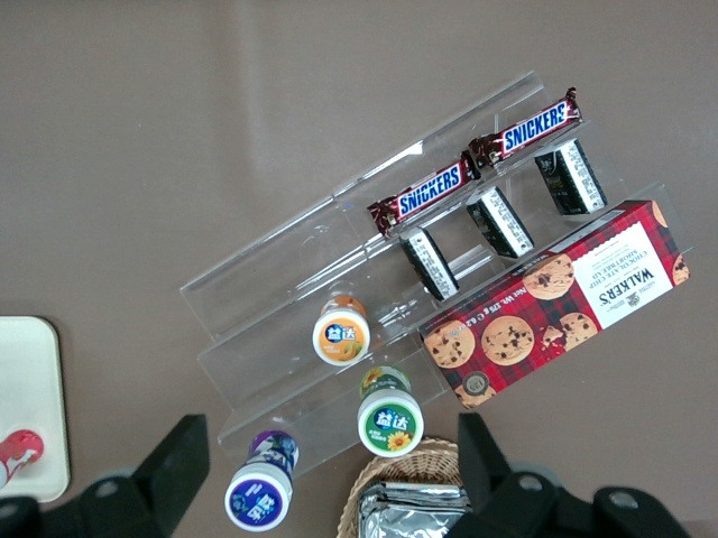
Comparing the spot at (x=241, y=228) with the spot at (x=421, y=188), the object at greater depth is the spot at (x=241, y=228).
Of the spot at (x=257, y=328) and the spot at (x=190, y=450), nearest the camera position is the spot at (x=190, y=450).
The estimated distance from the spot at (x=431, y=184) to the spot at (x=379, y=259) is 16.5 cm.
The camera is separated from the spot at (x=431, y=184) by 44.7 cm.
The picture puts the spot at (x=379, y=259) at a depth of 58.8 cm.
